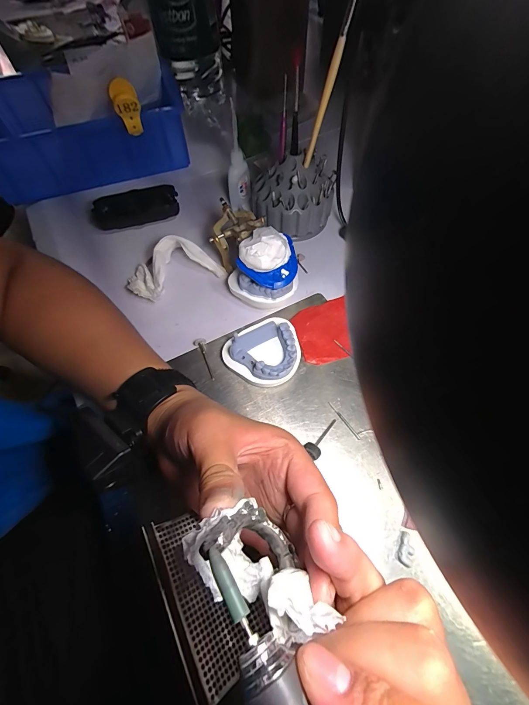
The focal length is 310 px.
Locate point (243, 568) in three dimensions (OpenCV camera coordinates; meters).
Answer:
(-0.009, 0.091, 0.130)

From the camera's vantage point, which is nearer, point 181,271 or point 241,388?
point 241,388

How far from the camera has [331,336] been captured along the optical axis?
0.34 metres

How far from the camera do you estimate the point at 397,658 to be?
91 millimetres

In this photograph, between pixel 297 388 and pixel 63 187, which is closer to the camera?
pixel 297 388

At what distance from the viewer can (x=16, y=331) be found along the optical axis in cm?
26.8

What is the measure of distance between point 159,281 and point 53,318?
0.403 ft

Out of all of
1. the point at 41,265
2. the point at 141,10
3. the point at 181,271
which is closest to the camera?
the point at 41,265

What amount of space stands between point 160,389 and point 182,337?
0.12 meters

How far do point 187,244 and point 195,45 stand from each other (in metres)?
0.38

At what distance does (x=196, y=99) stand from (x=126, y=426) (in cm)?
61.2

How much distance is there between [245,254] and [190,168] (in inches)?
11.67

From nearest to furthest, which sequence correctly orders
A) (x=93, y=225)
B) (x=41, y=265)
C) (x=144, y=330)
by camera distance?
(x=41, y=265) → (x=144, y=330) → (x=93, y=225)

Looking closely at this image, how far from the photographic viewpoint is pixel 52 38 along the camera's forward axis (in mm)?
721

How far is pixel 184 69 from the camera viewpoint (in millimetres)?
517

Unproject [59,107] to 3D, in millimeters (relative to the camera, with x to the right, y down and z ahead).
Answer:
(-259, -308, 390)

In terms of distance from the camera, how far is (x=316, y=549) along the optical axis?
0.11m

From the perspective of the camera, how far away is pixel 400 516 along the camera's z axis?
0.26 metres

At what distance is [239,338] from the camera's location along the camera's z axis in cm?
32.1

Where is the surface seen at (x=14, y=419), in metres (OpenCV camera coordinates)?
(-0.212, 0.057, 0.263)

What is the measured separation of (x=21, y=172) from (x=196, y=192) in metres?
0.24

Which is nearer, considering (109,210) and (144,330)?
(144,330)

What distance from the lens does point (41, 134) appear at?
40.2cm
